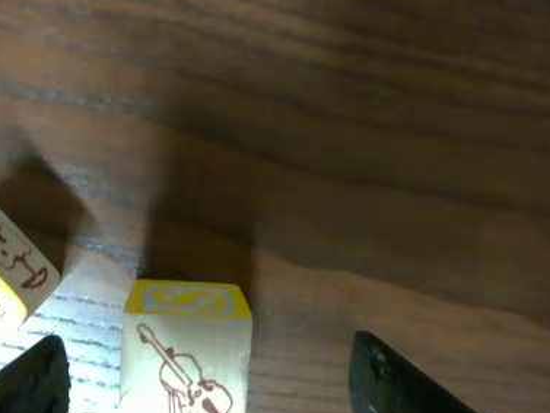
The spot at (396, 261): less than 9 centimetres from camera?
no

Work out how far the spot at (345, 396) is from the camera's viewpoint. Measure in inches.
5.8 inches

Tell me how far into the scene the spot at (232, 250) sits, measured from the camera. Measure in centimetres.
13.7 centimetres

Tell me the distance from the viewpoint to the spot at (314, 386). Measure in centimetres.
14.6 centimetres

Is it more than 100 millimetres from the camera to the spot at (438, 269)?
yes

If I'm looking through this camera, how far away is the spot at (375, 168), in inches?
5.6 inches

